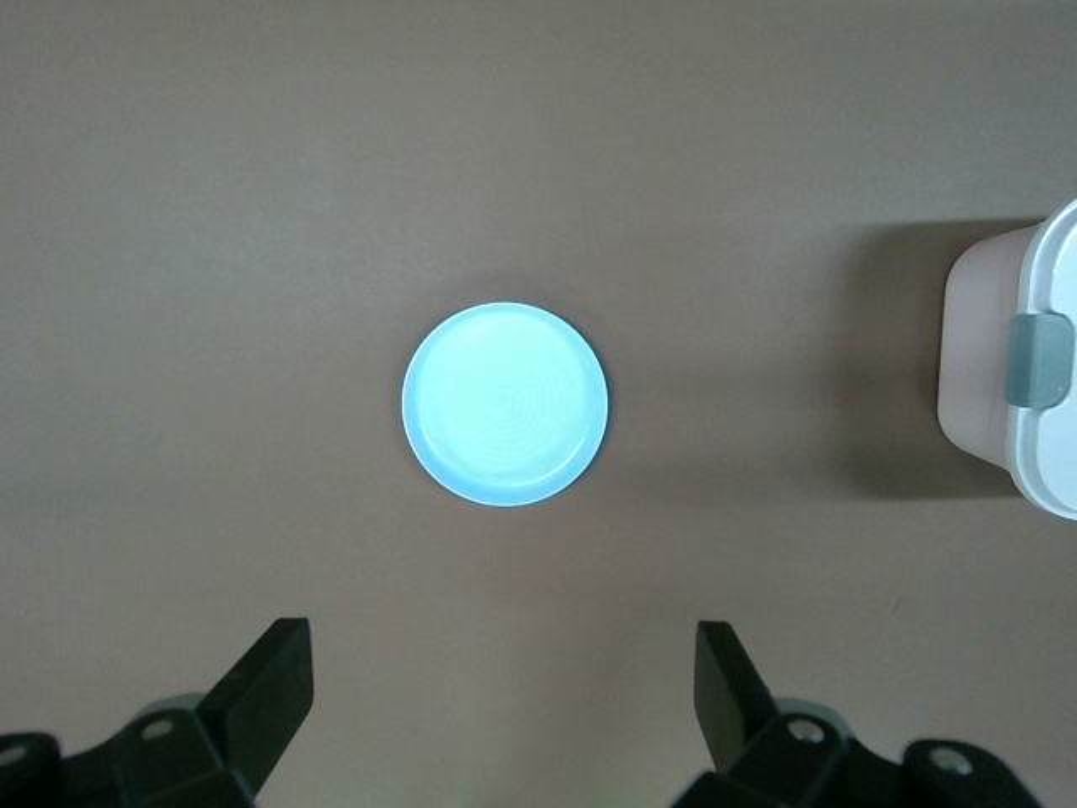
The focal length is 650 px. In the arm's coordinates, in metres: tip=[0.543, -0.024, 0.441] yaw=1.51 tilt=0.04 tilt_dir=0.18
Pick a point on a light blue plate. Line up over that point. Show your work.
Light blue plate: pixel (507, 399)
Spot straight below the gripper: (529, 420)
Offset right in the image ≈ -0.019 m
Offset up in the image ≈ 0.020 m
Image right, in the arm's axes = (cos(yaw), sin(yaw)) = (cos(1.51), sin(1.51)) = (0.061, 0.998)
Image up, in the arm's axes = (-sin(yaw), cos(yaw)) = (-0.998, 0.061)
Move = offset right × image right + offset up × image up = -0.019 × (0.061, 0.998) + 0.020 × (-0.998, 0.061) = (-0.021, -0.018) m
Target = tip + move = (0.543, -0.024) + (-0.021, -0.018) = (0.522, -0.042) m
Distance to move = √((-0.021)² + (-0.018)²) = 0.028 m
Lined up before the move (within 0.02 m)? 0.028 ≥ 0.02, so no
